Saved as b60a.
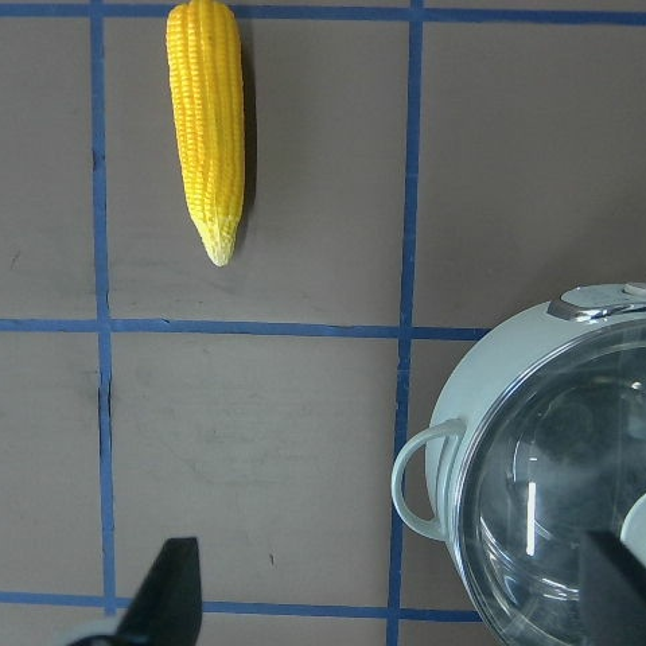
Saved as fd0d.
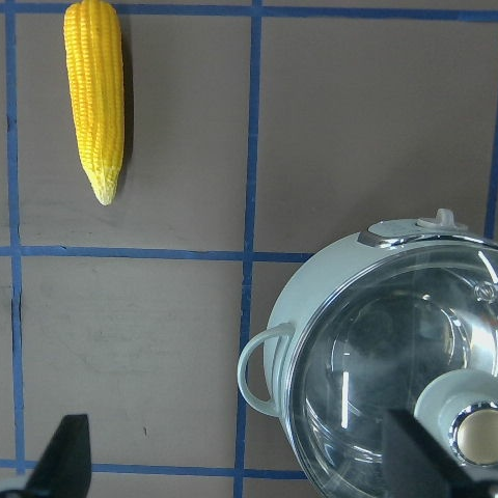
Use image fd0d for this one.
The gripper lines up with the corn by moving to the left.
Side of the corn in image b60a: left.
